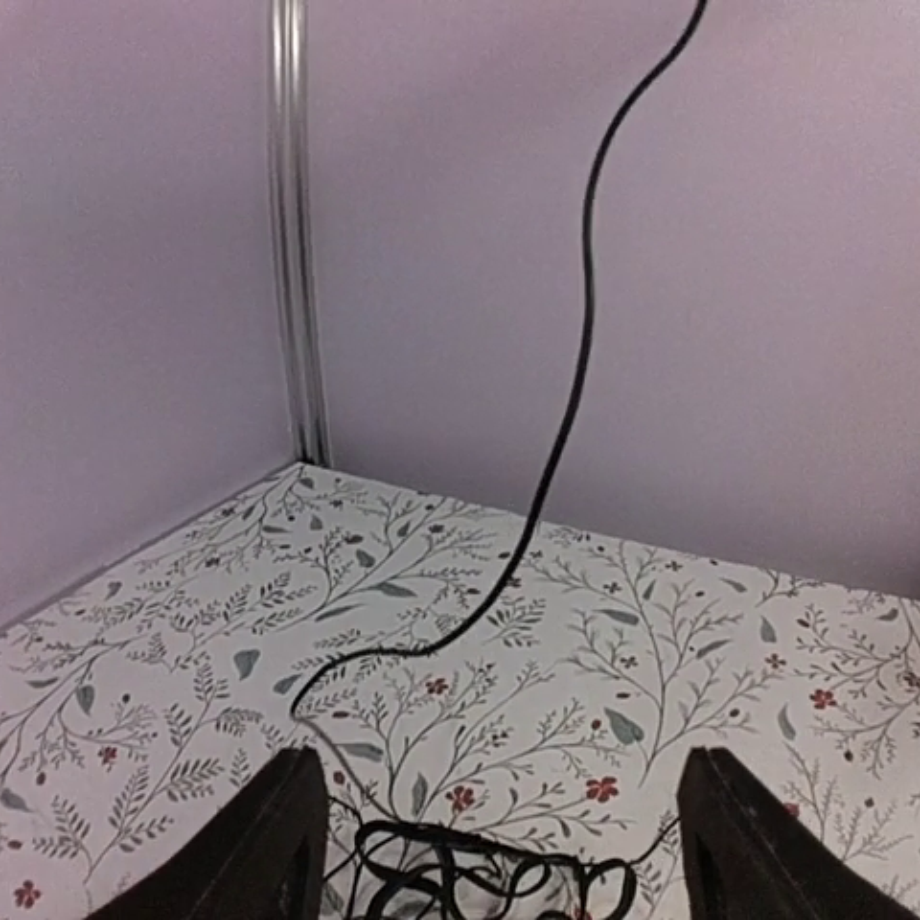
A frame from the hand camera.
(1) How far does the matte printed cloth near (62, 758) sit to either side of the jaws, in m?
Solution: 0.269 m to the left
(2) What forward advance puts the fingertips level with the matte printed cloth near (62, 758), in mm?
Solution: 133 mm
